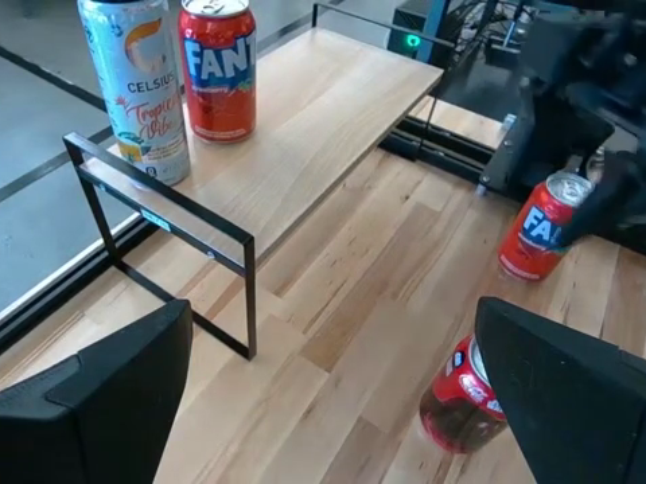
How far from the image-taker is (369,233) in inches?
22.46

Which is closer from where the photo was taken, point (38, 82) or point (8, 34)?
point (38, 82)

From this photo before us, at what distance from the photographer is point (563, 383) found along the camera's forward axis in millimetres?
78

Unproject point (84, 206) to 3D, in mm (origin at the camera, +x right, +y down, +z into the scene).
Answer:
(-985, -147, 1730)

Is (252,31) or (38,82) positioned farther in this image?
(38,82)

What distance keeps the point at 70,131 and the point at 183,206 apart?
210.9cm

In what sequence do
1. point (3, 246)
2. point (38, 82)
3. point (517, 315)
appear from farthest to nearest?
point (38, 82)
point (3, 246)
point (517, 315)

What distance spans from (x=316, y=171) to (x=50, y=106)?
7.606ft

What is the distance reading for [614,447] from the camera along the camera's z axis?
0.07 meters

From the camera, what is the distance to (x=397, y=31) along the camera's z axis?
205.6 centimetres

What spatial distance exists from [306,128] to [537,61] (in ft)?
0.70

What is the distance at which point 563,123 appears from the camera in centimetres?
38.4

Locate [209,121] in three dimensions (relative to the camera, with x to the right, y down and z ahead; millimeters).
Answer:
(-105, -111, 396)

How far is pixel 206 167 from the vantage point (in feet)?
1.30

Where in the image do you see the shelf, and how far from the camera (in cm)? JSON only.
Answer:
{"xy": [319, 121], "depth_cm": 46.4}

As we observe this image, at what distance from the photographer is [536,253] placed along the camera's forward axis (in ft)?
1.66

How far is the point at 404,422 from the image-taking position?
41.1 cm

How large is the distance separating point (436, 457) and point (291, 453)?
131 mm
